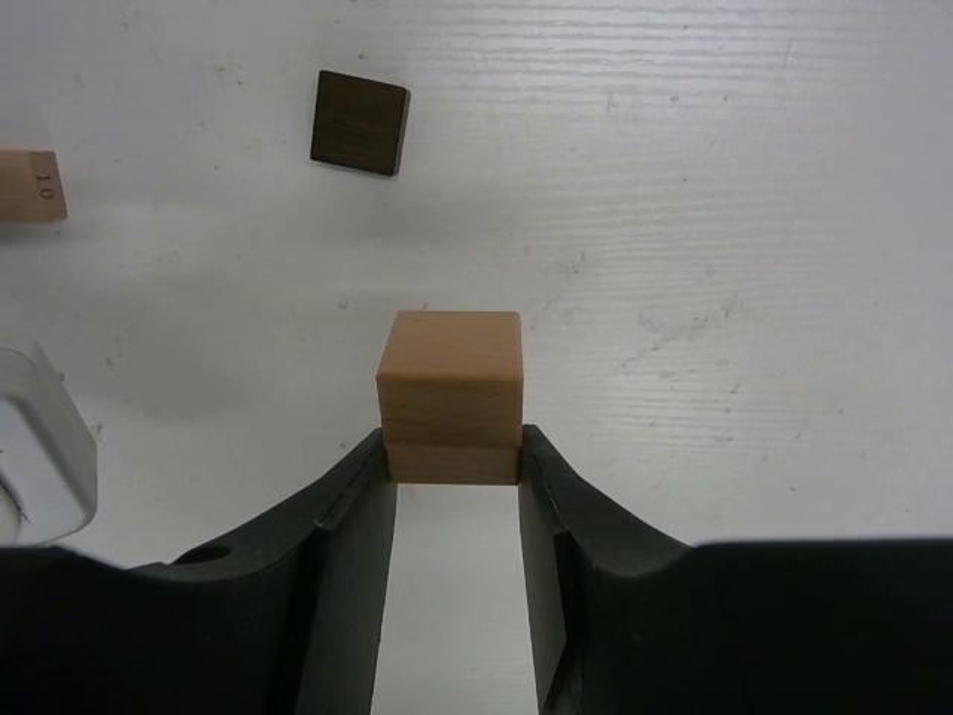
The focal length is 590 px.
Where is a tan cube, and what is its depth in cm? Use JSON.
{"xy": [451, 365], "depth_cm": 12.9}
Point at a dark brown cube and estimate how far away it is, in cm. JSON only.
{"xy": [359, 112], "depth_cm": 19.9}
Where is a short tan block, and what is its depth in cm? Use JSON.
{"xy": [32, 189], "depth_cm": 21.1}
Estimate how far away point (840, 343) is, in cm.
23.9
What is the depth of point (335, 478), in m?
0.11
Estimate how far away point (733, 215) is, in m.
0.22
